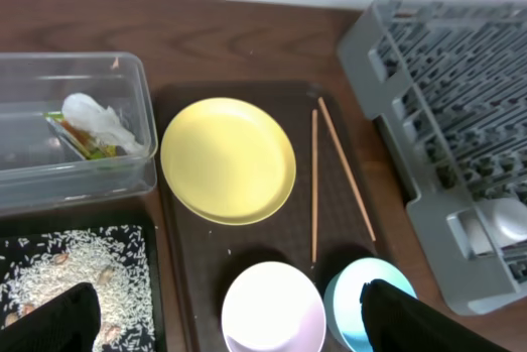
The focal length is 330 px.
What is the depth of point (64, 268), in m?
0.352
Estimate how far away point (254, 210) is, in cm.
43.3
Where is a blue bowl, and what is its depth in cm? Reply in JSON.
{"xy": [370, 268], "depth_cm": 41.6}
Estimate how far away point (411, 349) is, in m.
0.065
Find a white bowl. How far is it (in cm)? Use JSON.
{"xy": [273, 321], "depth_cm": 39.0}
